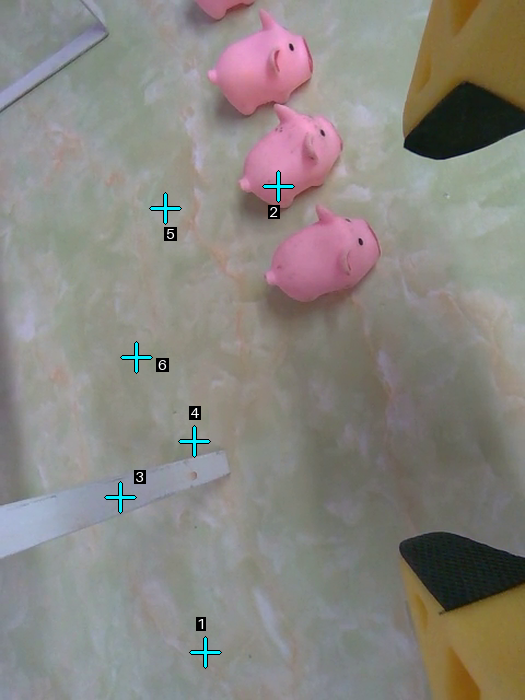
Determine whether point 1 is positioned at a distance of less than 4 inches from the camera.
No

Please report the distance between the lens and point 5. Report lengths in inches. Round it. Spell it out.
Nine inches

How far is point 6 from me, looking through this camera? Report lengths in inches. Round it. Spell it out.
Nine inches

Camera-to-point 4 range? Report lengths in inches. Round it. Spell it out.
Nine inches

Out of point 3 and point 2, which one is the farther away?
Point 2

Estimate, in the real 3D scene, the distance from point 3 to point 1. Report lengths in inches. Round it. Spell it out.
Five inches

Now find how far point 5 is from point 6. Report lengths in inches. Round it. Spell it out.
Three inches

